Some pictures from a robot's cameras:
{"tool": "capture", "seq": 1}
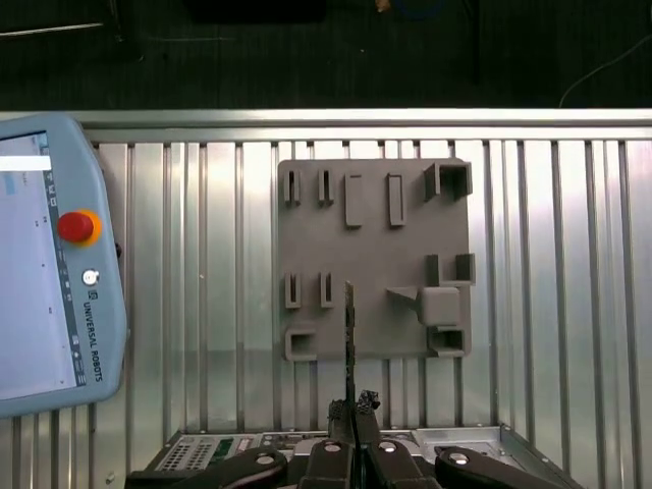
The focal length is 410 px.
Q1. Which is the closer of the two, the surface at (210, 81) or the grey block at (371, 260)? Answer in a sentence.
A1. Pretty sure it's the grey block at (371, 260).

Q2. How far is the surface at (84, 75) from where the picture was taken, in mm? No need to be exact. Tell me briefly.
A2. Roughly 1247 mm.

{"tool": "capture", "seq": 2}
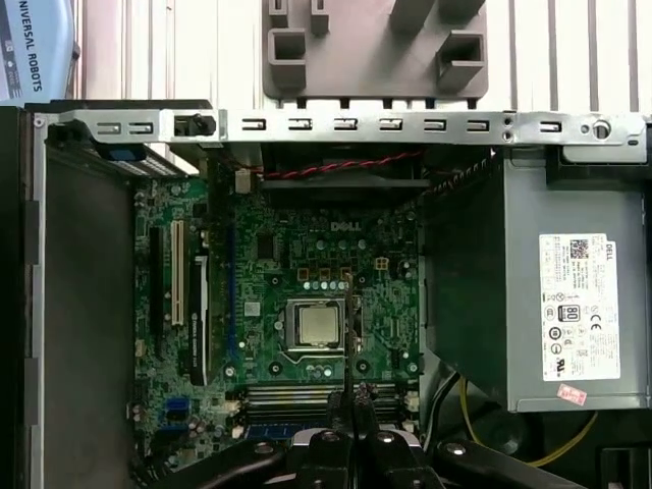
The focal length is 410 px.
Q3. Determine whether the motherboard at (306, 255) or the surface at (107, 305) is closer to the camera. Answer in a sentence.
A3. The closer one is the surface at (107, 305).

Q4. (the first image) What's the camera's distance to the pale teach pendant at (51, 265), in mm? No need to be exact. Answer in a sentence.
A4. The depth is 401 mm.

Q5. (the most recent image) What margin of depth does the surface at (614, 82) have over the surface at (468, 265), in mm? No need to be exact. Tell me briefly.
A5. Just about 114 mm.

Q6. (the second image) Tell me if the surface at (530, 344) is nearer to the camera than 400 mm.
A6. Yep

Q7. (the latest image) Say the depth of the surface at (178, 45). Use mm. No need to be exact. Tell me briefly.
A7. Approximately 363 mm.

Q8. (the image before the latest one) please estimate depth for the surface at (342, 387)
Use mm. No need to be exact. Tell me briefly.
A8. About 437 mm.

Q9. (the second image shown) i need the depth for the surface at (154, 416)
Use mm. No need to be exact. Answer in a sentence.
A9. I'd estimate 337 mm.

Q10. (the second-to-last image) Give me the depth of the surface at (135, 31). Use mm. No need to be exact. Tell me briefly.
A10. Depth: 1251 mm.

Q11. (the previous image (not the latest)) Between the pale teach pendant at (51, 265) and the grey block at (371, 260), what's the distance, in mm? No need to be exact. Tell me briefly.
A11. ~328 mm

